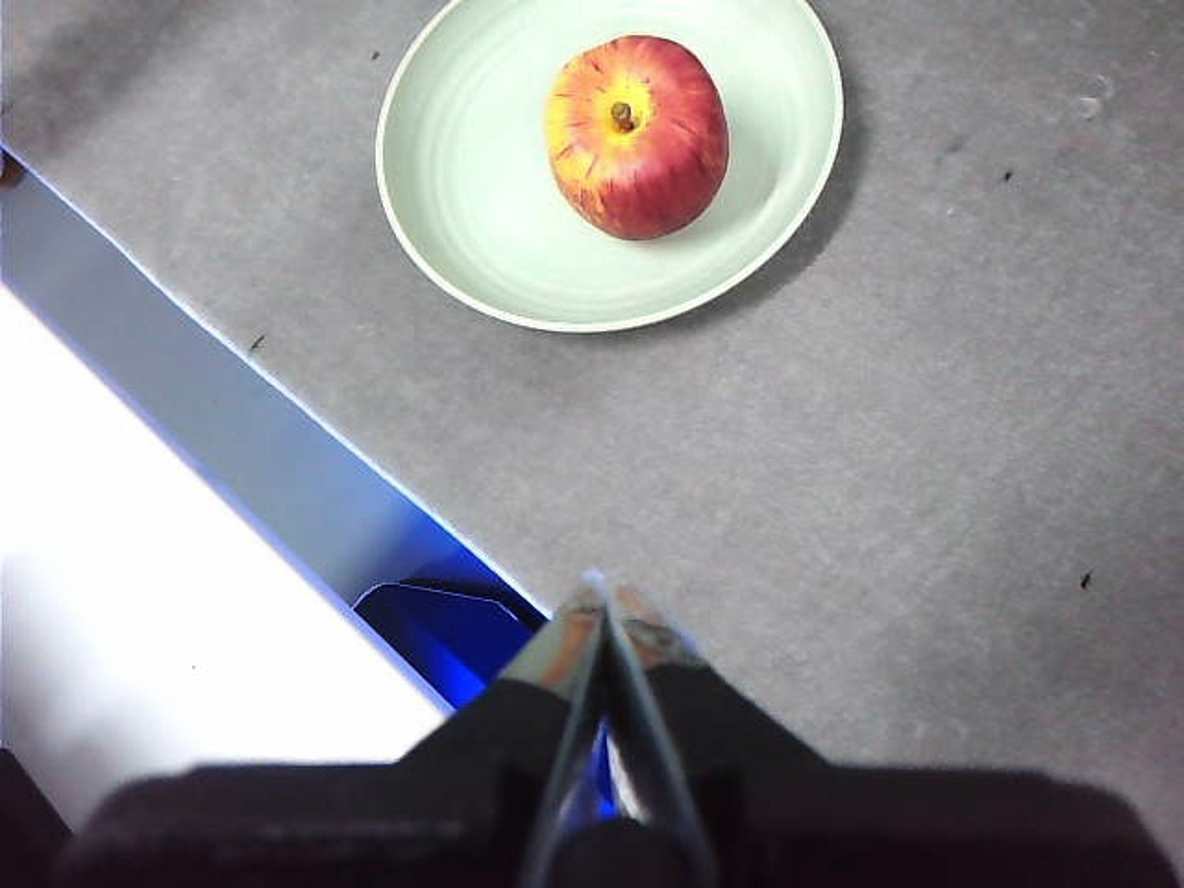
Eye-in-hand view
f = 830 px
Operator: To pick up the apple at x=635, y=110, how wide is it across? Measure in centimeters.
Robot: 6.6 centimeters.
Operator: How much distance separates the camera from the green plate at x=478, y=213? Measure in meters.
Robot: 0.376 meters.
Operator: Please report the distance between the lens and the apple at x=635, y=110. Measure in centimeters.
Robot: 30.3 centimeters.
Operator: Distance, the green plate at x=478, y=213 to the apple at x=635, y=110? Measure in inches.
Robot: 4.0 inches.
